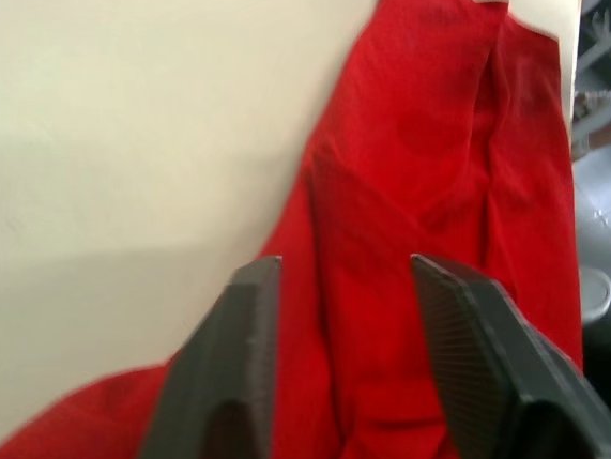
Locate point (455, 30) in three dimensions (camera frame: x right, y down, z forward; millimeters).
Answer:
(89, -119, 251)

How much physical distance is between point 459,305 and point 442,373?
0.056 feet

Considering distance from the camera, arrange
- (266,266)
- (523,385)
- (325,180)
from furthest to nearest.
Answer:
(325,180)
(266,266)
(523,385)

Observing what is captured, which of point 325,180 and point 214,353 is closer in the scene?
point 214,353

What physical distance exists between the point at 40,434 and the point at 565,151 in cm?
26.4

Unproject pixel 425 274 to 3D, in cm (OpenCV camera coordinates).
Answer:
(2.5, 0.9, 8.8)

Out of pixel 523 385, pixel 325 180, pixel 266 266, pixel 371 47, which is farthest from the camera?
pixel 371 47

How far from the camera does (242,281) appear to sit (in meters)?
0.077

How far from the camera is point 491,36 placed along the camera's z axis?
9.96 inches

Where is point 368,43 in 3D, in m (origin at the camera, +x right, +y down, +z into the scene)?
(0.034, -0.100, 0.226)

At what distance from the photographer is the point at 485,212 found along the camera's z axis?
194mm

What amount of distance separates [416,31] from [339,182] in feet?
0.458

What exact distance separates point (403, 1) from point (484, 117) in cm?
9.0

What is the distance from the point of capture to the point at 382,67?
21.7cm

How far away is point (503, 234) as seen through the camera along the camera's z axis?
7.55 inches

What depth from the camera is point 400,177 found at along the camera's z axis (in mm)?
177

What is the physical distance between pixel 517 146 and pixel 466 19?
0.307 ft

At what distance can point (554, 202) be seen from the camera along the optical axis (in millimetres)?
208

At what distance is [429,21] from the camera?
0.249 metres

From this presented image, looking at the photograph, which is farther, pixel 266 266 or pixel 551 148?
pixel 551 148

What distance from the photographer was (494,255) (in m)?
0.184

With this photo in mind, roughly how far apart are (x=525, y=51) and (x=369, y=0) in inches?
4.03
